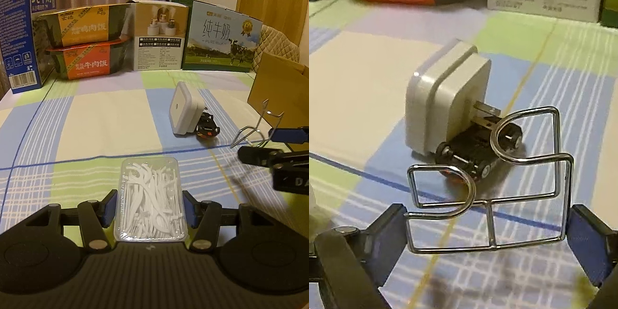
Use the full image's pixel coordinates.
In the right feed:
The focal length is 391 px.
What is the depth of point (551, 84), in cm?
32.9
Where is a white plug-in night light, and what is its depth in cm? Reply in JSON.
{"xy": [445, 105], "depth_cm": 22.0}
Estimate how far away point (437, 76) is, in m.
0.22
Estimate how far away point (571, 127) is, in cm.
28.5
